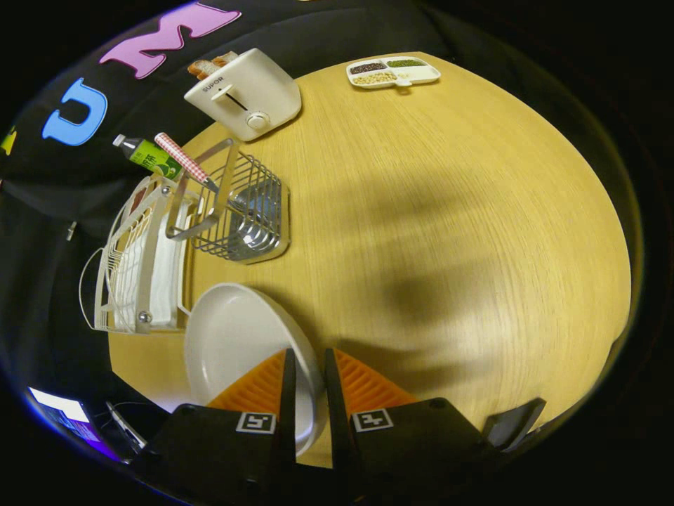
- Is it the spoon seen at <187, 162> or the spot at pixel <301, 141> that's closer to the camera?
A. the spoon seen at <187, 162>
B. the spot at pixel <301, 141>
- A
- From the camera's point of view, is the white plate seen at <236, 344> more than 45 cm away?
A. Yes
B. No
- B
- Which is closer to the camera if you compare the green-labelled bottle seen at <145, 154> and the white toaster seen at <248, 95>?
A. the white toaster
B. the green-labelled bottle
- A
